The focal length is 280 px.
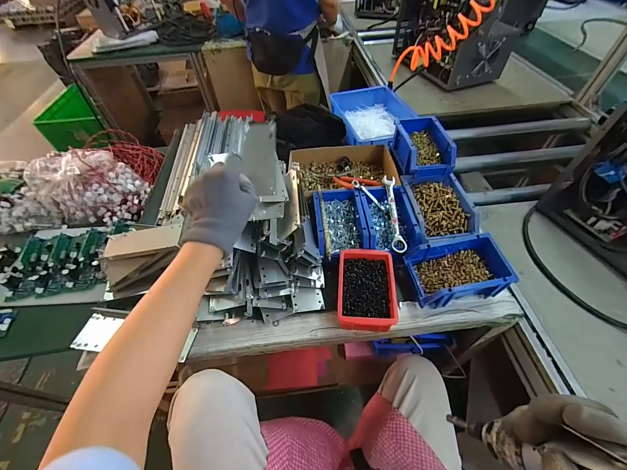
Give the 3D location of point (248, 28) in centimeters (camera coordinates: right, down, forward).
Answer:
(-29.2, -92.3, 124.7)

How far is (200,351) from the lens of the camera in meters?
0.47

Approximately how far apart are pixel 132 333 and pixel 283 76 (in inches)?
53.59

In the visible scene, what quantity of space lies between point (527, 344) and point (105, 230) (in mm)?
991

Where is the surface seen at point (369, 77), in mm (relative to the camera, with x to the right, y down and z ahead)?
(270, -757, 1335)

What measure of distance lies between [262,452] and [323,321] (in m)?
0.21

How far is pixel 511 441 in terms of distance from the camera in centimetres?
25.0

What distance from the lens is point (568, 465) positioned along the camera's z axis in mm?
198

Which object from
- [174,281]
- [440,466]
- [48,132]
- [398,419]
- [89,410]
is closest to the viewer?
[89,410]

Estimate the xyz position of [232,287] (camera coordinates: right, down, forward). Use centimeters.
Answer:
(-14.4, 9.4, 49.5)

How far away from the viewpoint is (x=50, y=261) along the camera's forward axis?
660 millimetres

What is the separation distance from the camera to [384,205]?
24.63 inches

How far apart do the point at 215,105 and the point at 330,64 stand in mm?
727

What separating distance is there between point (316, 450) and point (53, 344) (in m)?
0.56

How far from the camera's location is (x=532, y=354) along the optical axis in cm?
49.6

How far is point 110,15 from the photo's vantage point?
151.0 centimetres

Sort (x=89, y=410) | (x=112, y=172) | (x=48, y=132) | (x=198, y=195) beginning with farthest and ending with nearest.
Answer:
(x=48, y=132) → (x=112, y=172) → (x=198, y=195) → (x=89, y=410)

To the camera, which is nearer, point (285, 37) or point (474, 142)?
point (285, 37)

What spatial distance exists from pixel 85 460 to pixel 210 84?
1826mm

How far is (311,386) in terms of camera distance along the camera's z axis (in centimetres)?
77.0

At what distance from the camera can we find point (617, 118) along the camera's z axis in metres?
0.50

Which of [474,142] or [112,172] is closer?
[112,172]

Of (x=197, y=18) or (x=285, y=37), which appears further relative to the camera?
(x=197, y=18)
